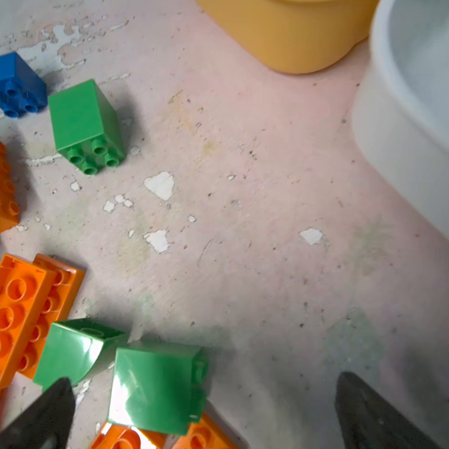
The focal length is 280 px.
Question: The white container at pixel x=440, y=93 is where the green lego at pixel x=86, y=126 has to end up. Which way does it move, left or right?
Answer: Right

Question: Which vertical direction, in this photo, should the gripper move to put distance between itself and the green lego at pixel x=86, y=126?
Answer: Down

Question: In this image, which way should the gripper move vertically to get closer to the white container at pixel x=440, y=93? Answer up or down.
Answer: Up

Question: With a forward move of 6 centimetres, do the fingertips end up beyond where they'd be level with the white container at pixel x=440, y=93? Reply YES or NO.
Answer: NO

